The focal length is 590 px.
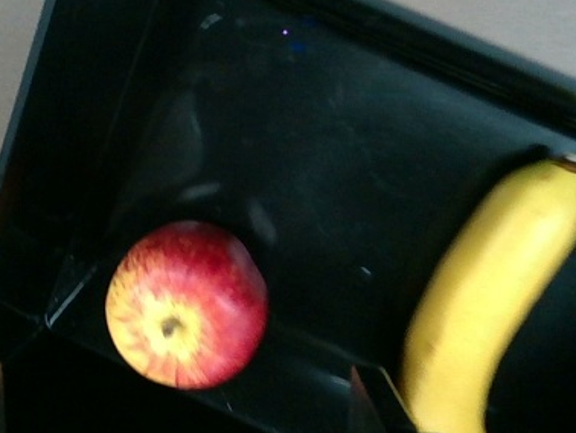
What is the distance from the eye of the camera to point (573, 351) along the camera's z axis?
1.061 ft

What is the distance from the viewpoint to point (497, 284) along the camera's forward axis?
0.268 meters

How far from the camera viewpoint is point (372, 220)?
306 millimetres

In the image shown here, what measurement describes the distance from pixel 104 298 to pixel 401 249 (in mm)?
165

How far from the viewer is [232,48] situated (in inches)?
11.12

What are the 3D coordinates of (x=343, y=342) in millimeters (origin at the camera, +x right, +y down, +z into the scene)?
(29, 67, 328)

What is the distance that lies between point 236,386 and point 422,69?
0.198 m

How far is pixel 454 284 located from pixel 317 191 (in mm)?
77

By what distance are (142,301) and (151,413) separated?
0.099m

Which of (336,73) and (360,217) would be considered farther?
(360,217)

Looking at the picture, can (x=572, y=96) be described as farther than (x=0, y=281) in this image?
No

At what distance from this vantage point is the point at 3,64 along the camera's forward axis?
0.291 m

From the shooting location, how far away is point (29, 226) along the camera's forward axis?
0.821ft

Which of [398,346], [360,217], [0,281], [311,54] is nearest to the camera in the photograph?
[0,281]

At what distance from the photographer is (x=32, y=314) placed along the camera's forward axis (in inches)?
12.18

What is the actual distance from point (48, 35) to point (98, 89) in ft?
0.215

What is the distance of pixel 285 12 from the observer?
276 millimetres

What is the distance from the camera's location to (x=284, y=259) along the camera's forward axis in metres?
0.315

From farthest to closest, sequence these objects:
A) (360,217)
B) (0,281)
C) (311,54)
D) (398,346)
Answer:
(398,346) > (360,217) > (311,54) > (0,281)

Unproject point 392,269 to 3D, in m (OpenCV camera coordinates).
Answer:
(0.052, 0.026, 0.314)

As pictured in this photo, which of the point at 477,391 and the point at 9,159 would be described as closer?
the point at 9,159

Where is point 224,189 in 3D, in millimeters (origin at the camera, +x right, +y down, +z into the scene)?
(-33, -14, 305)

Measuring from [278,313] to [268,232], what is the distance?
0.152ft
